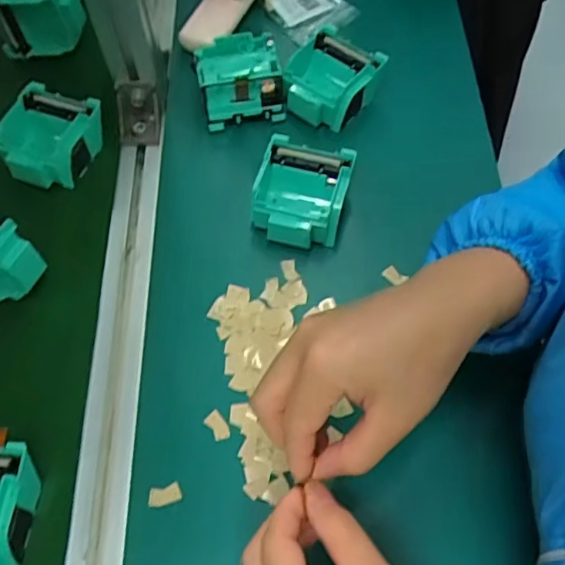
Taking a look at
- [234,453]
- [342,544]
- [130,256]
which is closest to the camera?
[342,544]

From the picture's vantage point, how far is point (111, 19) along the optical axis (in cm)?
46.0

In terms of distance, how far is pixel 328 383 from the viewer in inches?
11.34

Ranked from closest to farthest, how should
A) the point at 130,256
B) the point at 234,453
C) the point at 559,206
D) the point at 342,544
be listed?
the point at 342,544 < the point at 559,206 < the point at 234,453 < the point at 130,256

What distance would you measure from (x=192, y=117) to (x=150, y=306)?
6.86 inches

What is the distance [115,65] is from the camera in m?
0.491

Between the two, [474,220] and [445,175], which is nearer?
[474,220]

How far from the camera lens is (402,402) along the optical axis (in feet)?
0.957

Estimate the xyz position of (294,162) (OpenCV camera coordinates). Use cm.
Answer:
(1.0, -9.8, 47.2)

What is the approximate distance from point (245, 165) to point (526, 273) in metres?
0.261

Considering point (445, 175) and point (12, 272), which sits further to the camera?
point (445, 175)

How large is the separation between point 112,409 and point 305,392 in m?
0.181

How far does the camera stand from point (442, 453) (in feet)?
1.337

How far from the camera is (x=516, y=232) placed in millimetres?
340

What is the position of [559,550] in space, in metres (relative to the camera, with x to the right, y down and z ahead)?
(0.127, 0.122, 0.265)

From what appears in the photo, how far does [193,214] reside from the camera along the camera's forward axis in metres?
0.486

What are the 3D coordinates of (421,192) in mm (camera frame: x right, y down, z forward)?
(150, -97, 627)

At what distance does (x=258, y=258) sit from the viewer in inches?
18.57

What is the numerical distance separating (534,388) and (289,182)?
0.816ft

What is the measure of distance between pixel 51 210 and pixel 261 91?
20.6cm

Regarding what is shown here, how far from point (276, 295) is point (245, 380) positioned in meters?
0.072

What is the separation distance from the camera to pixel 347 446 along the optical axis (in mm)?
301

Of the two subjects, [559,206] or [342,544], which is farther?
[559,206]
